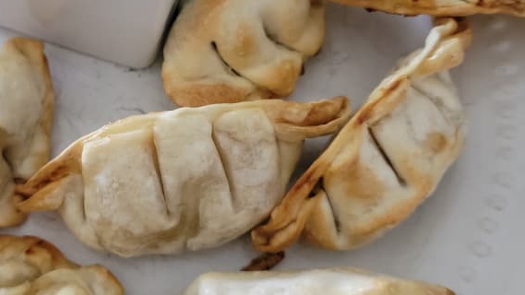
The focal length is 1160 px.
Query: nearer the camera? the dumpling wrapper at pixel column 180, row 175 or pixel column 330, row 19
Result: dumpling wrapper at pixel column 180, row 175
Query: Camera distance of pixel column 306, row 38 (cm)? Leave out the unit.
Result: 31.6
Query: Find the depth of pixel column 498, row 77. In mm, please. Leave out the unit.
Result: 315
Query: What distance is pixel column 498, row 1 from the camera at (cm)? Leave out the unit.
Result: 30.3
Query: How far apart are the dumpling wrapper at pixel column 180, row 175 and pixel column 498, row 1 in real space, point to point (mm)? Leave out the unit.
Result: 96
